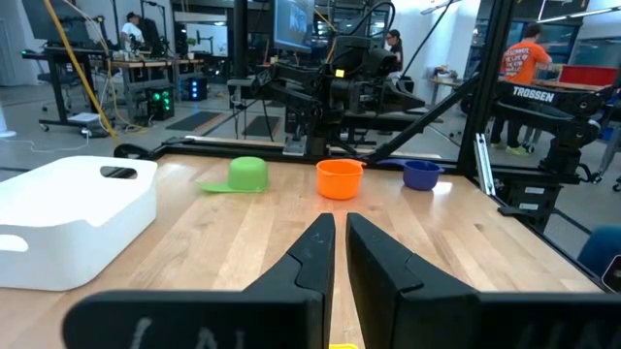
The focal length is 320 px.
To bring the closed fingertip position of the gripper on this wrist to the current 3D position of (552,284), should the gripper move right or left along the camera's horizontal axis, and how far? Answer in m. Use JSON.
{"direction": "right", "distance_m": 0.284}

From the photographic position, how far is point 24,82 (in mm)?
4709

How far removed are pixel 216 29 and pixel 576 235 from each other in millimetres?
5195

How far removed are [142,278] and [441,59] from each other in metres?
5.81

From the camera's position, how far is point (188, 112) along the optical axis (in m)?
5.07

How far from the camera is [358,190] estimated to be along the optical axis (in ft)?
2.05

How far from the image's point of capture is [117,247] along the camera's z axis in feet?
1.21

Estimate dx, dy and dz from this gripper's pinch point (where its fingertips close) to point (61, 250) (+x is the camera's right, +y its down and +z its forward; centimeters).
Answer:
(-25.0, 5.1, 18.6)

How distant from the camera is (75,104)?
13.538ft

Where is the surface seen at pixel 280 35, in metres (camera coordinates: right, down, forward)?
(-0.110, -0.489, 1.077)

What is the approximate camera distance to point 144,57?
447.4cm

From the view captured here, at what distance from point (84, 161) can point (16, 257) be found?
0.638 ft

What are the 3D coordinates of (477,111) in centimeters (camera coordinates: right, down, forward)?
(37.2, -14.8, 70.4)

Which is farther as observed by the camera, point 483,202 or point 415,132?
point 415,132

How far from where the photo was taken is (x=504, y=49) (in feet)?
2.17

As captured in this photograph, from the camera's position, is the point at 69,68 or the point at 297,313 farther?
the point at 69,68

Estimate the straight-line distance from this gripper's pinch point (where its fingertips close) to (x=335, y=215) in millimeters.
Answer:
412

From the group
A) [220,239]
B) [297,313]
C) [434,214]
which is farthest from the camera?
[434,214]

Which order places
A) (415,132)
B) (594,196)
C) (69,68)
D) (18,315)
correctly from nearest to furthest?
1. (18,315)
2. (415,132)
3. (594,196)
4. (69,68)

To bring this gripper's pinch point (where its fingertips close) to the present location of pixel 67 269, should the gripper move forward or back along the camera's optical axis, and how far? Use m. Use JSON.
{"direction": "forward", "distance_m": 0.196}

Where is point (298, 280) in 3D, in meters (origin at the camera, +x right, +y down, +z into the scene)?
(-0.003, 0.020, 0.062)

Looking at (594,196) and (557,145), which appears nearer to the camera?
(557,145)

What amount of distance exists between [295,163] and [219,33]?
501.2 centimetres

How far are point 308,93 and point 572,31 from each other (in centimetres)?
551.7

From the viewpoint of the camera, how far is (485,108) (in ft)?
2.29

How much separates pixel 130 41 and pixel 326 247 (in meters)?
5.37

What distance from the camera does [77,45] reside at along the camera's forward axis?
3.63 metres
